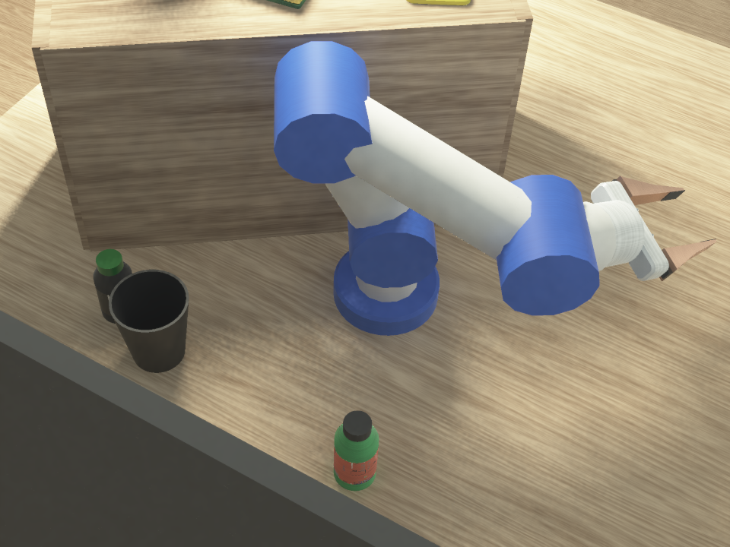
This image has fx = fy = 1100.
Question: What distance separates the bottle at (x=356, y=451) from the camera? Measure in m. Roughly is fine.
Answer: 1.1 metres

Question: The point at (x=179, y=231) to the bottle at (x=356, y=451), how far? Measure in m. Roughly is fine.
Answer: 0.4 metres

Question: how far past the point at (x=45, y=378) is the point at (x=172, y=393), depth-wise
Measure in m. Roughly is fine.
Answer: 0.5 metres

